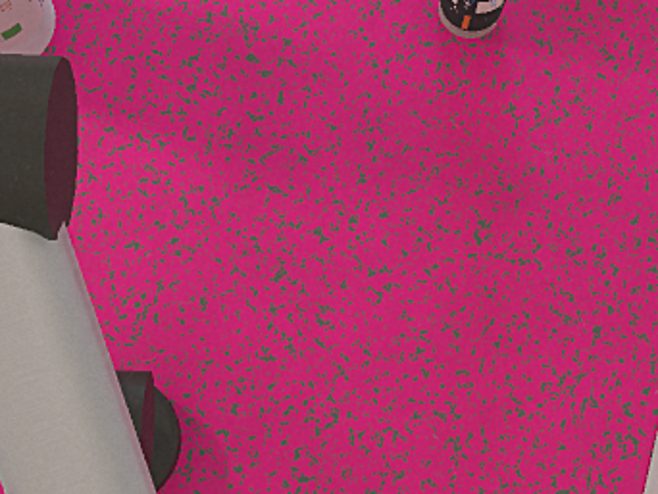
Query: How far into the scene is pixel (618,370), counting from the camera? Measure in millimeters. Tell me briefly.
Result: Around 986 millimetres.
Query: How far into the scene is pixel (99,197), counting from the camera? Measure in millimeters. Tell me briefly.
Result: Around 1005 millimetres.
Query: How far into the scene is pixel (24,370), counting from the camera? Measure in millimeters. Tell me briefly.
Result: Around 519 millimetres.
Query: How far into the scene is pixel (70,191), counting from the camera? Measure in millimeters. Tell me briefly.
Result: Around 550 millimetres.
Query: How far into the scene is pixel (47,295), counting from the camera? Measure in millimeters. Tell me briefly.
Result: Around 521 millimetres.
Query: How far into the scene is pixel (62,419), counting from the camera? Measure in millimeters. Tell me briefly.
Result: Around 524 millimetres.
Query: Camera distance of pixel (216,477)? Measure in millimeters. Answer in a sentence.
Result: It's about 969 millimetres away.
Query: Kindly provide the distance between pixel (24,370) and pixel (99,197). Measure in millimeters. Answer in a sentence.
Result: It comes to 495 millimetres.
